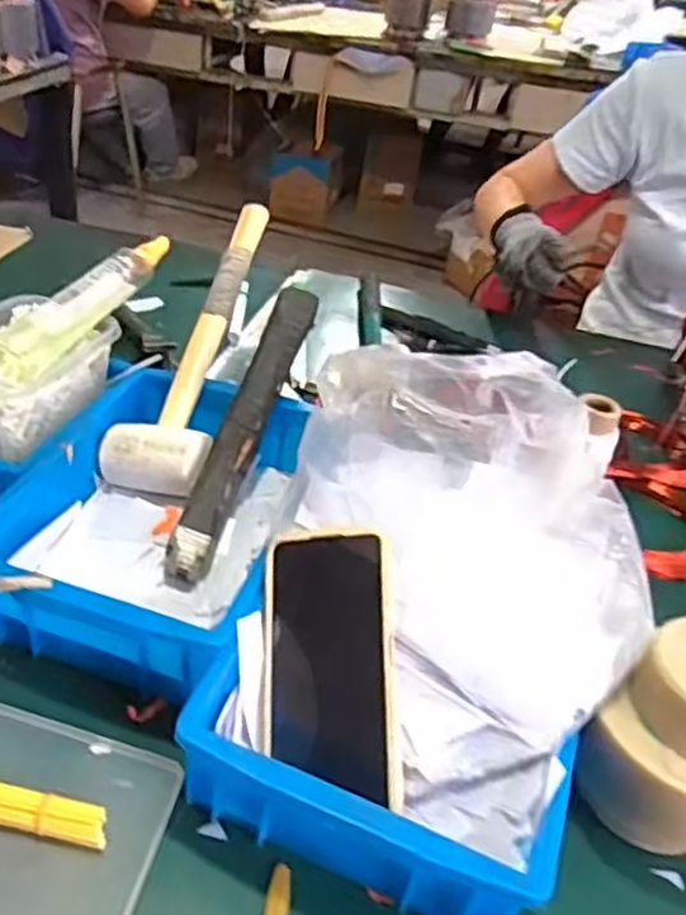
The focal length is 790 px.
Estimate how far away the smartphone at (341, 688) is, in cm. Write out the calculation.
Opposite edges: (316, 532), (336, 786)
True size parallel to the image plane ≈ 14.9 cm
Size in the image = √((336 − 316)² + (786 − 532)²) = 255 px
Depth = focal length × true size ÷ size in the image = 790 × 14.9 ÷ 255 = 46.2 cm
